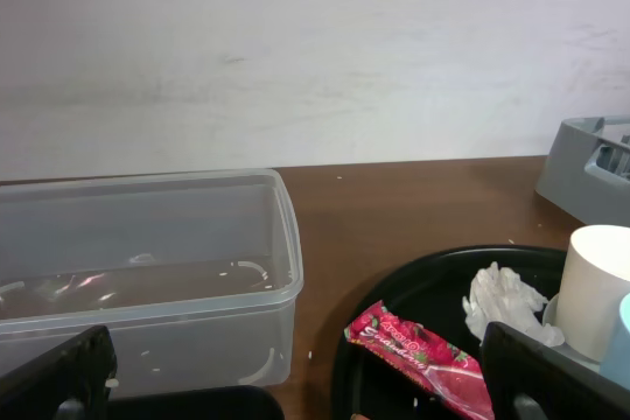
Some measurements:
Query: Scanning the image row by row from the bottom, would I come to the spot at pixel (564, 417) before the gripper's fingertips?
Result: Yes.
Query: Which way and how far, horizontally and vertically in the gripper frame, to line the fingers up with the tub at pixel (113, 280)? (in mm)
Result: Left 188 millimetres; down 158 millimetres.
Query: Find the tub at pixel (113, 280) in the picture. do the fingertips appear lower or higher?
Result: Lower.
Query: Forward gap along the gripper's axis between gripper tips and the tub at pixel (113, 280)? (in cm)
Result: 23.9 centimetres.
